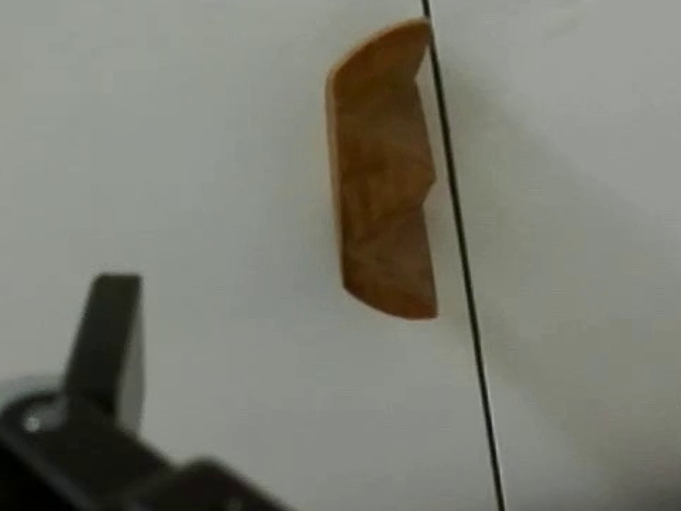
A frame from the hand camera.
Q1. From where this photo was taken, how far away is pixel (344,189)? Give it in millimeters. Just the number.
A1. 243

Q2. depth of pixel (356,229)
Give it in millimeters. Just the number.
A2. 248

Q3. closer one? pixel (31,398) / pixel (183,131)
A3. pixel (31,398)

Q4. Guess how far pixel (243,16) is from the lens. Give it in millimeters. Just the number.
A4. 249

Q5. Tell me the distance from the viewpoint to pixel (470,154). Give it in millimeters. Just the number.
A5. 271

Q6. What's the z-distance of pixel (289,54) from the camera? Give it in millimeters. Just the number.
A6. 254

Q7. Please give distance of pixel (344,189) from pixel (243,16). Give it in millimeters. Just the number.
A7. 50

